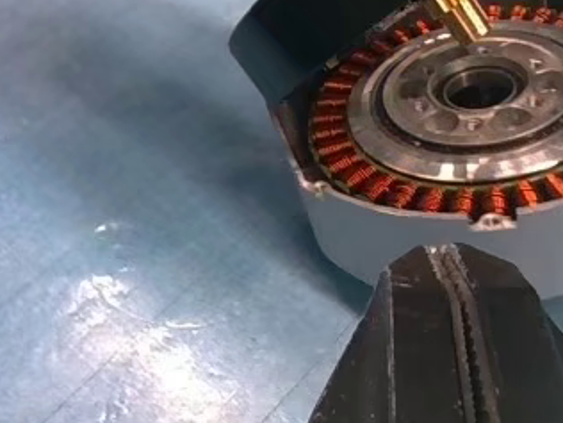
1. Camera-wise, the motor housing near <508, 227> or the spot at <514, 273>, which is closer?
spot at <514, 273>
2. What's the camera's distance to the spot at <237, 184> in centimeters? Number only.
18.6
3. What's the range from the camera to the spot at <43, 52> in centimeters? Number only.
23.5
4. What's the distance between the motor housing near <508, 227> and the spot at <514, 273> in centimeters? Number only.
3.9
5. Measure the straight-line distance from the spot at <330, 298> to the spot at <554, 38>. Use centimeters. Number only.
7.5
6. What's the length of the vector from the spot at <237, 184> to the spot at <84, 372> in centimeters? Number only.
5.8
7. From the camera, how far is the spot at <84, 372> in centimeters? Number only.
16.1
8. What's the 3D distance the spot at <43, 52> to the spot at <195, 395> in centimeters? Number only.
13.6
